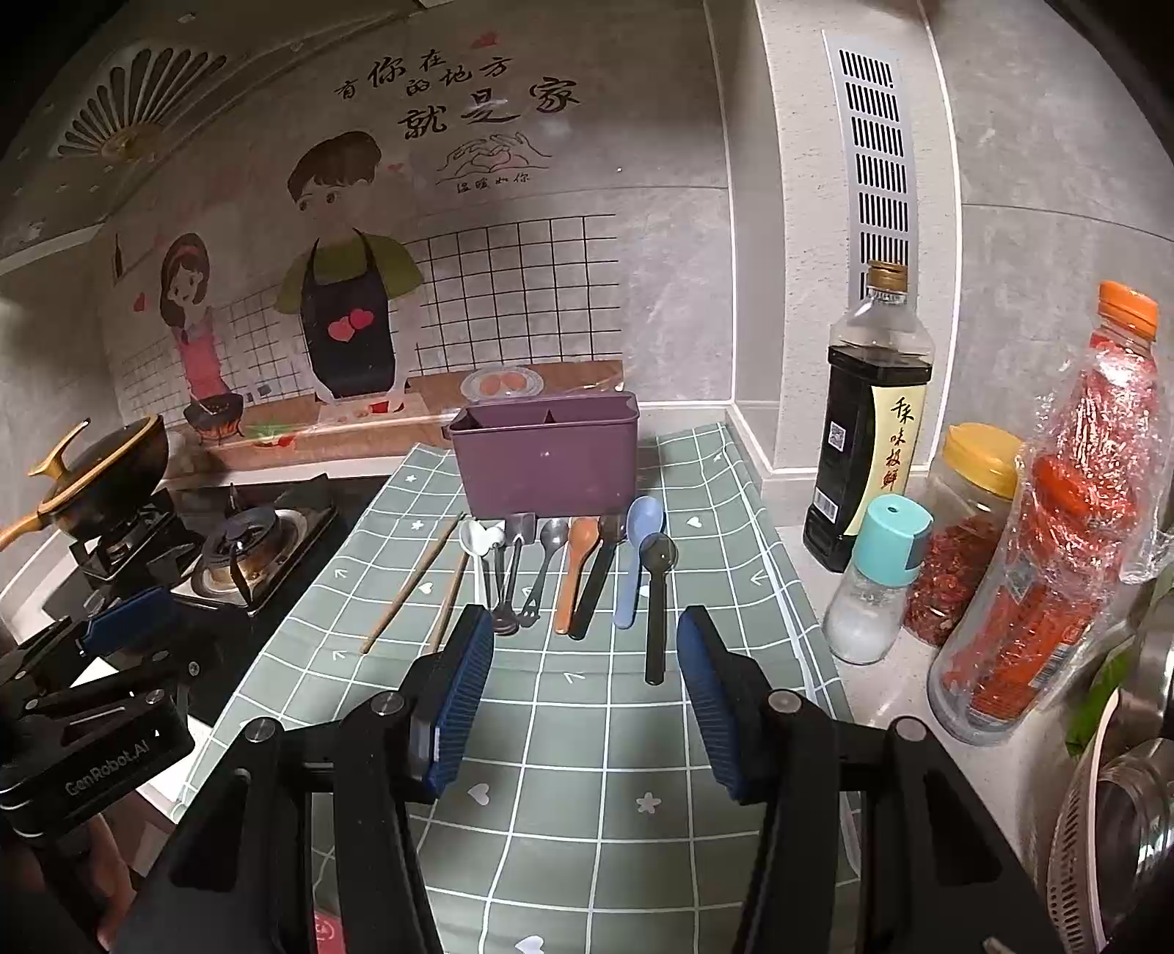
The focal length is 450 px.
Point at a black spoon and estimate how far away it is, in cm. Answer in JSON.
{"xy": [658, 551], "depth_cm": 40.3}
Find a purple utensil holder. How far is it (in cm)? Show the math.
Pixel: (560, 455)
Endpoints: (456, 457), (635, 452)
Size in the image = √((635 - 456)² + (457 - 452)²) = 179 px
True size ≈ 17.9 cm
Distance from the camera = focal length × true size / size in the image = 450 × 17.9 / 179 = 45.0 cm
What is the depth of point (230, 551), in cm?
40.0
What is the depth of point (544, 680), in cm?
29.8
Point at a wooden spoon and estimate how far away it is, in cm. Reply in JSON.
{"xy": [585, 531], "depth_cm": 43.7}
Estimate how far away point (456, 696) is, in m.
0.086
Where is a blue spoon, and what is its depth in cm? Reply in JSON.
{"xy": [646, 514], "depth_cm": 43.8}
